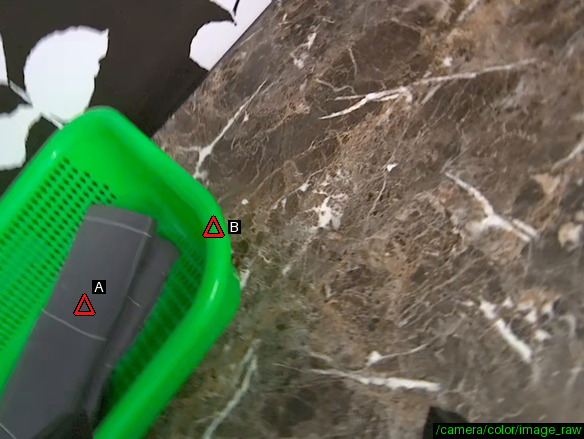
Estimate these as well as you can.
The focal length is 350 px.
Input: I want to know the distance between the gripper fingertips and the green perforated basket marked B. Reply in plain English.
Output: About 0.170 meters.
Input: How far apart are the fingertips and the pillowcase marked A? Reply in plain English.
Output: Approximately 0.286 meters.
